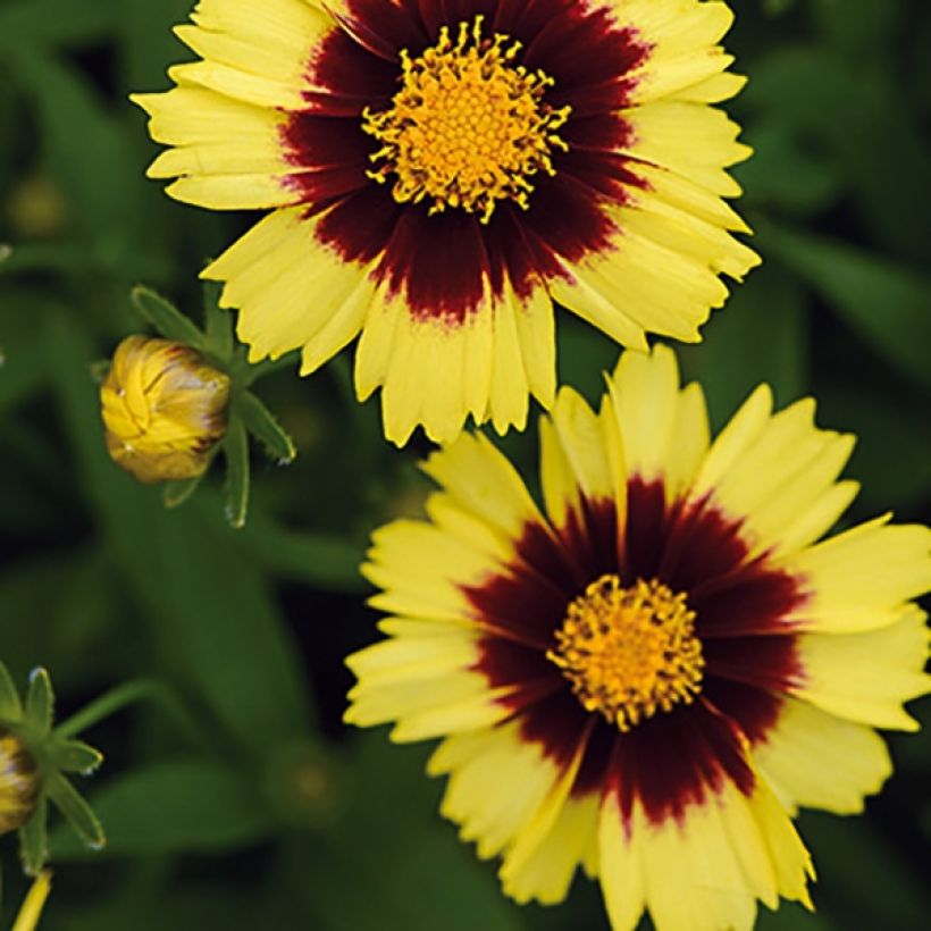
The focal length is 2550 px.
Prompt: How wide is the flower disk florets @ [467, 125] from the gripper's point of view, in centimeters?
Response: approx. 1.4 centimeters

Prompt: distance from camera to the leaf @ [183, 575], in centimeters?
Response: approx. 23.6 centimeters

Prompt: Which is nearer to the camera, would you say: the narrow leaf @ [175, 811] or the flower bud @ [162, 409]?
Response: the flower bud

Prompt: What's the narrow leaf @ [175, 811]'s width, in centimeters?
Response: approx. 0.8 centimeters

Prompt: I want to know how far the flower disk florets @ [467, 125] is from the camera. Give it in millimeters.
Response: approx. 194 millimeters

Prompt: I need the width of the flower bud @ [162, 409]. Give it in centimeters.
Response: approx. 1.1 centimeters

